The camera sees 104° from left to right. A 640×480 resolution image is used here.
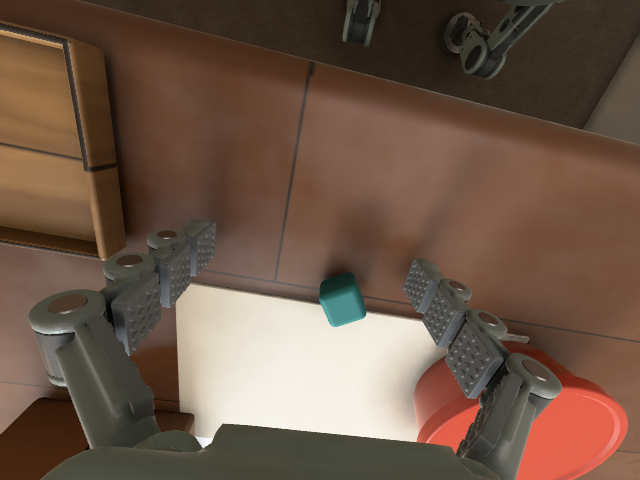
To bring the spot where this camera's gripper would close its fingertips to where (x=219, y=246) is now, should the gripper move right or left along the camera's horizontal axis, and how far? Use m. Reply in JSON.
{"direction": "left", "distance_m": 0.060}

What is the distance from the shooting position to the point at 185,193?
0.14m

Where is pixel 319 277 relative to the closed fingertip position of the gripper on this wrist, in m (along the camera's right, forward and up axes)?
(0.002, 0.018, -0.015)

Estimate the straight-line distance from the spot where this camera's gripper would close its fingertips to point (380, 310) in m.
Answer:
0.07

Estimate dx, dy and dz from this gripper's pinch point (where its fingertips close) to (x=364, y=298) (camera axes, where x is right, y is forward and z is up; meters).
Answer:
(0.034, 0.026, -0.031)

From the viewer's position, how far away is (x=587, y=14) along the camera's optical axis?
0.70 m

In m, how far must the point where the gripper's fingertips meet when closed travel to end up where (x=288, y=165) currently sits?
0.05

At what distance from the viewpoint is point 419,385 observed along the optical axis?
201 millimetres

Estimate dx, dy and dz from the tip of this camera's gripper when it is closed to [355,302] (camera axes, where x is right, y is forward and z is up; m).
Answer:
(0.023, -0.004, -0.026)

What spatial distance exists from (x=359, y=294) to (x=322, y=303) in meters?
0.02

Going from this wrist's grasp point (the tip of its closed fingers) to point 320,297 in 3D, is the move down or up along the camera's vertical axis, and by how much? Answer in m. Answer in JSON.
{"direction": "down", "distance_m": 0.024}

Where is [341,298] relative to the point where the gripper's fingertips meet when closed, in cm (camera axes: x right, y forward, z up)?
(1.5, -0.5, -2.4)

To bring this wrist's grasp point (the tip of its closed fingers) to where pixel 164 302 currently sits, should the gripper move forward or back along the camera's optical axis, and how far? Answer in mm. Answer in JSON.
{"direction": "back", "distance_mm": 47}

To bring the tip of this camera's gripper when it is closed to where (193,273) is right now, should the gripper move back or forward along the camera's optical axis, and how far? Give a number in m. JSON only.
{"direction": "back", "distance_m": 0.025}

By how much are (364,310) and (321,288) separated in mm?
29

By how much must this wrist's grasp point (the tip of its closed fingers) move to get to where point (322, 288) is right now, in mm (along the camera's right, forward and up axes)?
(4, 5, -20)

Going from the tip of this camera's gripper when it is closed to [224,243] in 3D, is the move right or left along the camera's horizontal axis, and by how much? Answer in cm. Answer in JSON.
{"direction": "left", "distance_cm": 5.7}

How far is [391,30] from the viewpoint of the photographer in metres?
0.70

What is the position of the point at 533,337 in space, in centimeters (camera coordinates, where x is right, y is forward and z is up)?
(16.5, 19.3, -7.5)

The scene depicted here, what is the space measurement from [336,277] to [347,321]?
2.8cm
